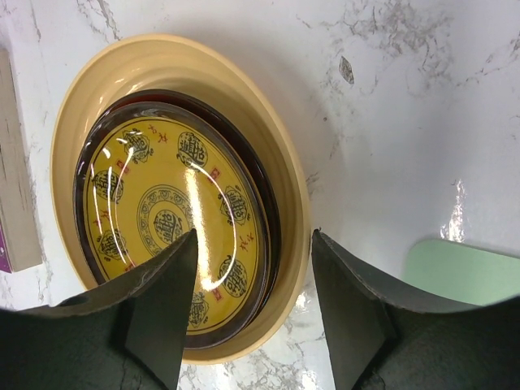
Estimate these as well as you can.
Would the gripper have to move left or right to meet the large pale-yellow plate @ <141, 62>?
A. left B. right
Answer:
A.
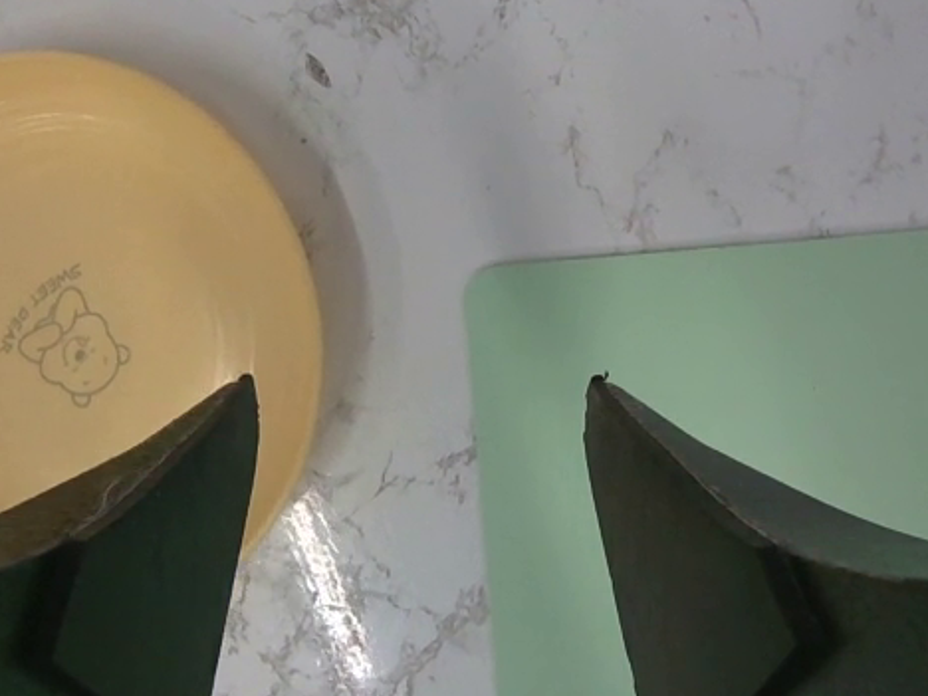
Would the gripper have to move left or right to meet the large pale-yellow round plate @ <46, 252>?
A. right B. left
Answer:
B.
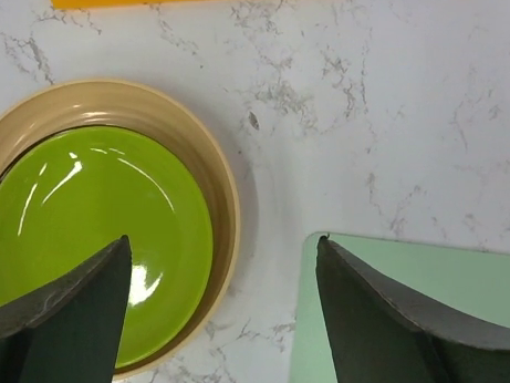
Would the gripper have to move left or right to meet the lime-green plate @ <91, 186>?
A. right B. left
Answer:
B.
